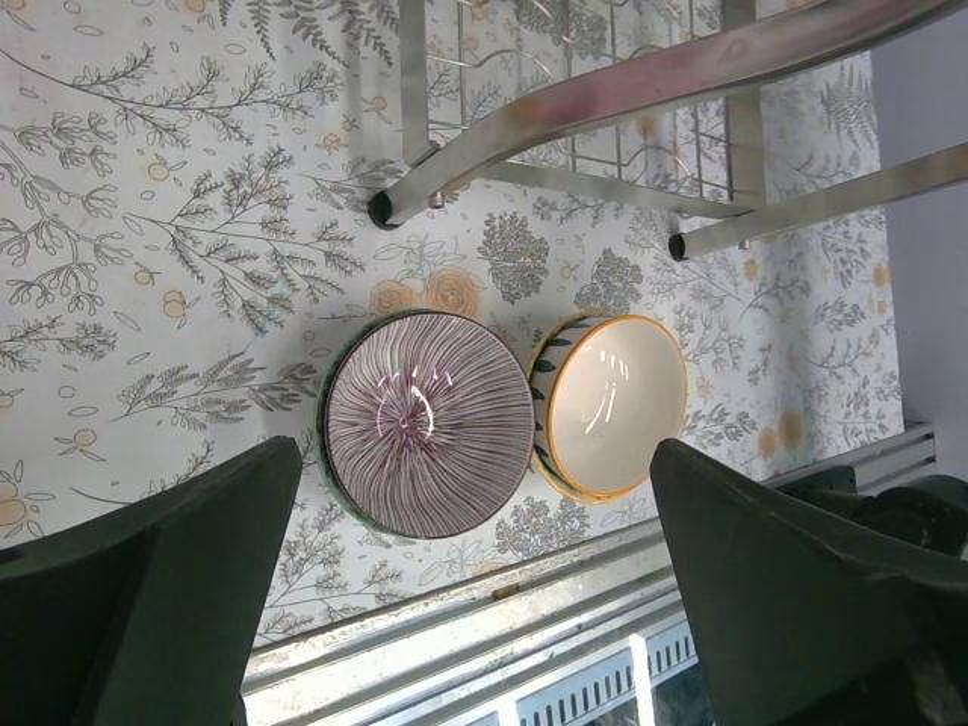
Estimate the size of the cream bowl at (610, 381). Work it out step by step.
True span: about 11.2 cm
Edge pixels: (609, 316), (609, 496)
Span in the image = 496 - 316 = 180 px
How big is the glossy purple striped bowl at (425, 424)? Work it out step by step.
True span: about 11.2 cm
Edge pixels: (410, 535), (442, 314)
Span in the image = sqrt((442 - 410)^2 + (535 - 314)^2) = 223 px
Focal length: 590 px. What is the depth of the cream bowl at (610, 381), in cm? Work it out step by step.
Distance = focal length * true span / span in the image = 590 * 11.2 / 180 = 36.7 cm
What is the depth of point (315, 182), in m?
0.336
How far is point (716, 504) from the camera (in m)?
0.109
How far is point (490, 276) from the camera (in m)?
0.396
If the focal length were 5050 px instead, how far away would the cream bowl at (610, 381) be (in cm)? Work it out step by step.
Distance = focal length * true span / span in the image = 5050 * 11.2 / 180 = 314.2 cm
